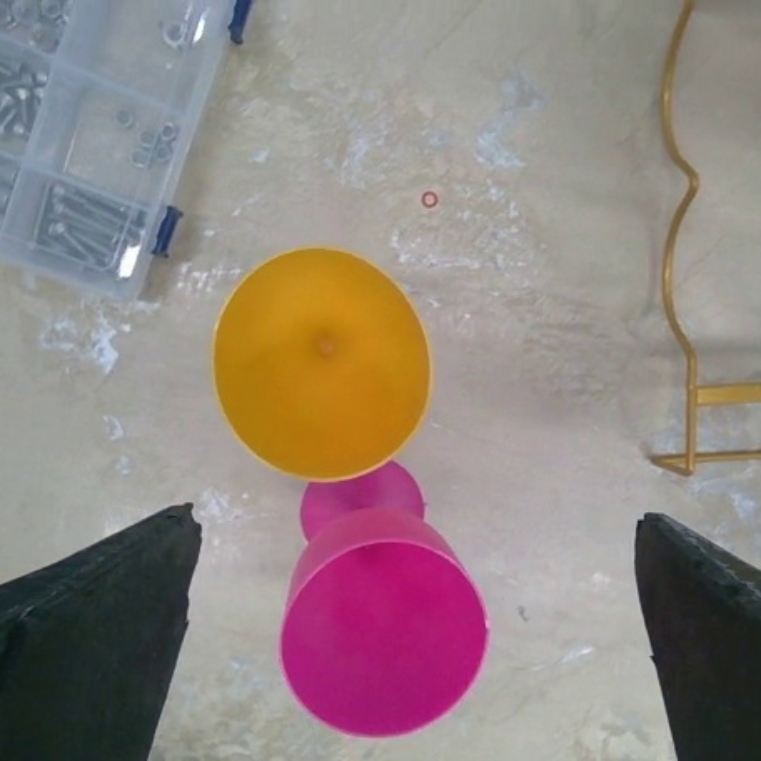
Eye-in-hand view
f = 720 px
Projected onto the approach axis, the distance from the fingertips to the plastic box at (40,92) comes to 276 mm.
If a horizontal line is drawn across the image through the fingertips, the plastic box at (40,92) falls above it.
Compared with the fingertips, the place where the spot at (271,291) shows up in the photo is higher.
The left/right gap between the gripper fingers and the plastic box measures 201 mm left.
